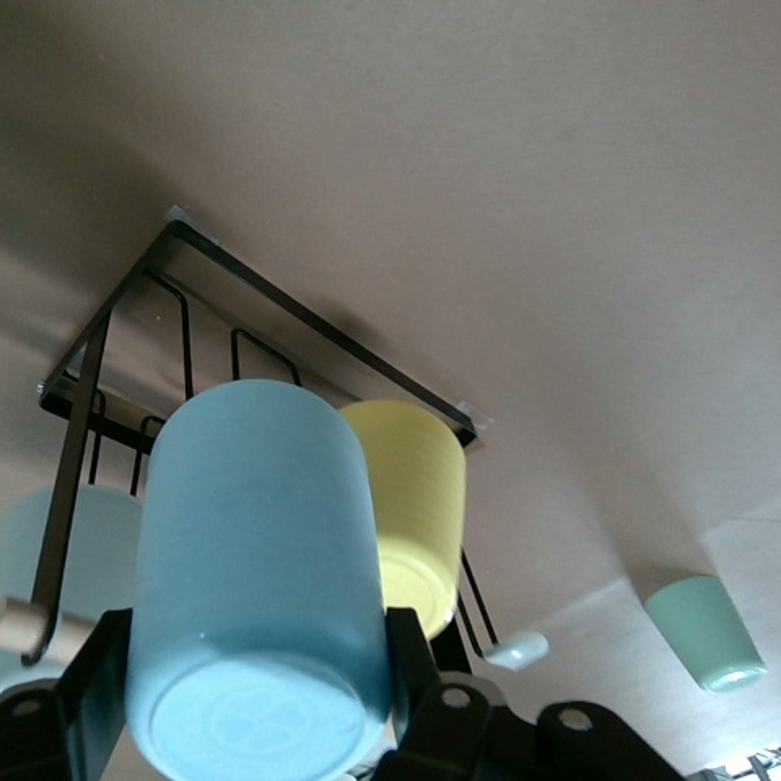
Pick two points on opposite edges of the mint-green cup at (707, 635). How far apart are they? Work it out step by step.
True span ≈ 6.1 cm
Edge pixels: (676, 652), (739, 618)
Span in the image = sqrt((739 - 676)^2 + (652 - 618)^2) = 72 px
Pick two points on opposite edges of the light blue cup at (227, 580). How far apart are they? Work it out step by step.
True span ≈ 5.8 cm
Edge pixels: (139, 580), (379, 580)
Span in the image = 379 - 139 = 240 px
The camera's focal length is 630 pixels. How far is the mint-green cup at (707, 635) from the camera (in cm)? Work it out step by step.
Depth = focal length * true span / span in the image = 630 * 6.1 / 72 = 53.4 cm
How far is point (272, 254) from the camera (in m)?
0.314
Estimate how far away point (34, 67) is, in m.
0.245
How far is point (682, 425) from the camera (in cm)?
44.6
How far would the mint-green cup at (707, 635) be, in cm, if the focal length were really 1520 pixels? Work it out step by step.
Depth = focal length * true span / span in the image = 1520 * 6.1 / 72 = 128.8 cm
